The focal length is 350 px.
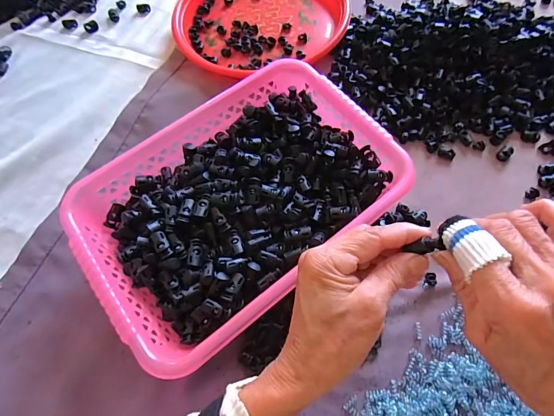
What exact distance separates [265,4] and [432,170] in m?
0.373

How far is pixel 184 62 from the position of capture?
51.0 cm

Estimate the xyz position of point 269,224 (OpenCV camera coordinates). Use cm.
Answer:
(-0.6, 1.7, 36.8)

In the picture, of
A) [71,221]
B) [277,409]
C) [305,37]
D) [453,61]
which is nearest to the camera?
[277,409]

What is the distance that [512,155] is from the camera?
415 millimetres

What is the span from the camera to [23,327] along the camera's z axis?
15.48 inches

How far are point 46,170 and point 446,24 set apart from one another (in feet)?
1.793

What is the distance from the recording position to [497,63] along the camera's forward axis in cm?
42.1

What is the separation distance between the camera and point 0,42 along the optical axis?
0.564 meters

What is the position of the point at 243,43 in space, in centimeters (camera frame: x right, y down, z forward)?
(-4.7, -24.0, 50.9)

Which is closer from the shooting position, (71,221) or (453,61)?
(71,221)

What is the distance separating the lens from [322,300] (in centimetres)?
20.7

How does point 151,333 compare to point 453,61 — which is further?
point 453,61

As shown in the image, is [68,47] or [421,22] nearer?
[421,22]

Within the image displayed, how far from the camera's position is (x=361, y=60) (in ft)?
1.542

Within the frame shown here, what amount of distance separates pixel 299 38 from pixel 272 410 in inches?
18.49

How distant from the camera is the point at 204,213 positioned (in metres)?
0.357

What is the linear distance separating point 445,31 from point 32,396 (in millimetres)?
613

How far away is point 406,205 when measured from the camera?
39.9 centimetres

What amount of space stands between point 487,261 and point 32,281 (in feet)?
1.475

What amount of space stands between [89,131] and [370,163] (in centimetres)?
37.4

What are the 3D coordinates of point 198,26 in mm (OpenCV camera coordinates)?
(-118, -279, 538)

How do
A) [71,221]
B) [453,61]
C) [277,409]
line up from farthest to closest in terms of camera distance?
[453,61] > [71,221] > [277,409]
